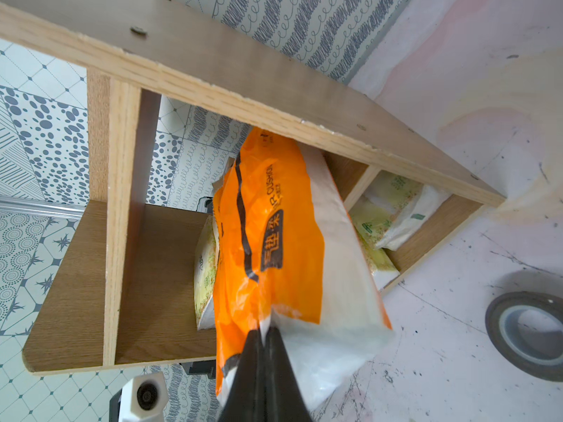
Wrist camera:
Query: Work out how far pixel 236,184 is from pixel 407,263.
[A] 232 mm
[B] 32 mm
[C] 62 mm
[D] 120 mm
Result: [A]
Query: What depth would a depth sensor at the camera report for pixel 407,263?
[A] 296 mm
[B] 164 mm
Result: [A]
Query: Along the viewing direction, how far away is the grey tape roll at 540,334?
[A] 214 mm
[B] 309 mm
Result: [A]
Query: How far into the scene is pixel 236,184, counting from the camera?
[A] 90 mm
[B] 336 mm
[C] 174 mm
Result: [C]
